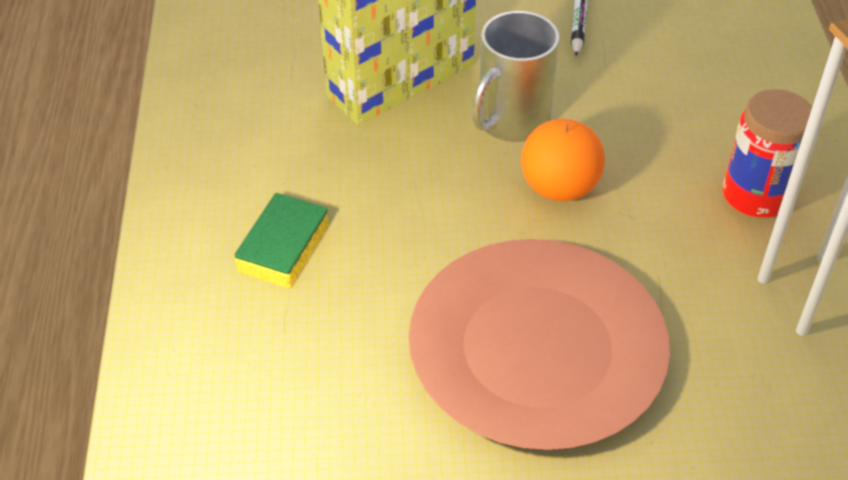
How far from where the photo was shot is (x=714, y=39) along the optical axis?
1.411 meters

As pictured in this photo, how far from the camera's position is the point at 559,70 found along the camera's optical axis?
1.376 m

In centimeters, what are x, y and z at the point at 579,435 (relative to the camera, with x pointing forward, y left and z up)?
(104.1, -13.3, -16.8)

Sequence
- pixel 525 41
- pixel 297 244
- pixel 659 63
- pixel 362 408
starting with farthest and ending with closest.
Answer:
1. pixel 659 63
2. pixel 525 41
3. pixel 297 244
4. pixel 362 408

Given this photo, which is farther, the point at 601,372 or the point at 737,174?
the point at 737,174

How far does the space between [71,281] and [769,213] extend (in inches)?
52.96

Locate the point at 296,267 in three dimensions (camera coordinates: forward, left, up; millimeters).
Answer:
(1164, 122, -26)

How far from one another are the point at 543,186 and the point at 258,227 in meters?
0.284

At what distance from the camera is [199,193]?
125.1 cm

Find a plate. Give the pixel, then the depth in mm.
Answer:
[539, 344], 1118 mm

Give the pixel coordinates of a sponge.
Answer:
[282, 240]

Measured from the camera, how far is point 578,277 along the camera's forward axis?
116.3 centimetres

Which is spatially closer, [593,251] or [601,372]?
[601,372]

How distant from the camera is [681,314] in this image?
114.6 cm

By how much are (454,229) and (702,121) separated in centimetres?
31.4

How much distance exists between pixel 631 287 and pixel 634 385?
0.110 m

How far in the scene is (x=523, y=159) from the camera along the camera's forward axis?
3.994ft

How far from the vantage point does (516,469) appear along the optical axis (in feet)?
3.400

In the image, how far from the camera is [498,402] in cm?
107.4
